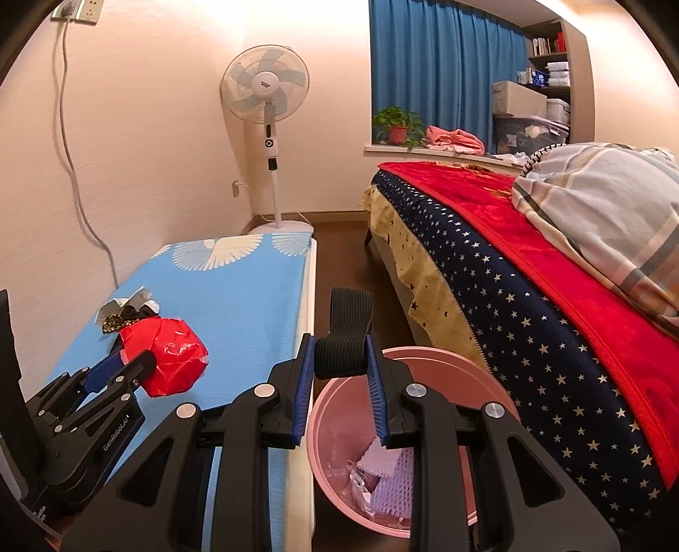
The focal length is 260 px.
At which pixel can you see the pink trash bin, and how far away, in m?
(433, 361), 0.332 m

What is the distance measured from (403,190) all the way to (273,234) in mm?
380

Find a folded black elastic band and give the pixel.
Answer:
[345, 330]

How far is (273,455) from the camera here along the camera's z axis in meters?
0.20

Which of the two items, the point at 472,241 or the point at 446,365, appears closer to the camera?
the point at 446,365

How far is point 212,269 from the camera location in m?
0.54

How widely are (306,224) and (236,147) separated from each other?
0.64 metres

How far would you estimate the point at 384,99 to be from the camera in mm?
1803

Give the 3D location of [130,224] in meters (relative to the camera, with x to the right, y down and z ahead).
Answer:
(-0.527, -0.132, 0.495)

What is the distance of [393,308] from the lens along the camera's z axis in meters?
0.98

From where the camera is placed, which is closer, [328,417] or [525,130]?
[328,417]

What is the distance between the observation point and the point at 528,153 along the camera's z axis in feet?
5.13

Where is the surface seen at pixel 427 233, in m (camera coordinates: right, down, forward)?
(0.180, -0.088, 0.510)

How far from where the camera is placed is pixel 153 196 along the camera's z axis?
23.21 inches

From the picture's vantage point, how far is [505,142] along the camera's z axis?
1800 mm

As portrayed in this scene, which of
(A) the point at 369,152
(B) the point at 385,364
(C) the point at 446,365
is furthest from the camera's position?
(A) the point at 369,152

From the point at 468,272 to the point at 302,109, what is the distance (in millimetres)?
1424

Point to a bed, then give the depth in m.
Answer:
(531, 271), 0.260 m

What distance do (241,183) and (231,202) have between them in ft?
0.63

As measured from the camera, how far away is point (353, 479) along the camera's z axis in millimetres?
353
